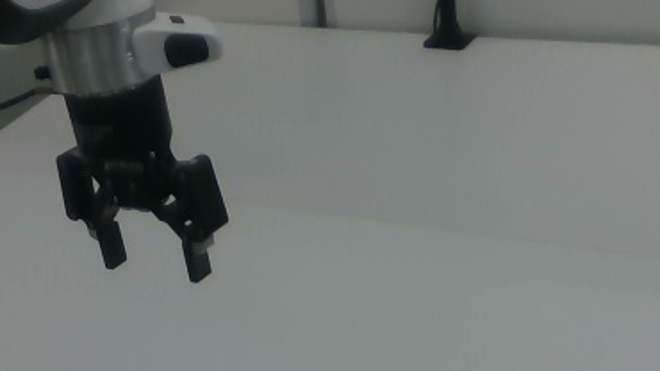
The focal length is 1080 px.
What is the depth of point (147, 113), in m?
0.81
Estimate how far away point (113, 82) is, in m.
0.78
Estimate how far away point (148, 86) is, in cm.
81.9
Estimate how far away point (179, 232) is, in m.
0.85
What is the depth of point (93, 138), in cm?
81.2
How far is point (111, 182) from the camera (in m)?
0.85
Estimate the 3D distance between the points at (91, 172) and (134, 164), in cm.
5.0
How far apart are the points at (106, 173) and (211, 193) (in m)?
0.09
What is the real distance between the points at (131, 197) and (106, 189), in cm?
2.1
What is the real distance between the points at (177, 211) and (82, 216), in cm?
10.7
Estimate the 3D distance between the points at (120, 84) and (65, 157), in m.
0.11
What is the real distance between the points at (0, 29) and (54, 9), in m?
0.04
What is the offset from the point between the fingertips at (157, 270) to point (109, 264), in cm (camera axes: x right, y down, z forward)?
-4.2, -0.4, 1.4
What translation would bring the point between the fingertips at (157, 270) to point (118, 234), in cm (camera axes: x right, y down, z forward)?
-3.6, -3.0, 1.9
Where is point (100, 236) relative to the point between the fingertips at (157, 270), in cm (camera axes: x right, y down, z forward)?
-4.8, -2.8, 0.2
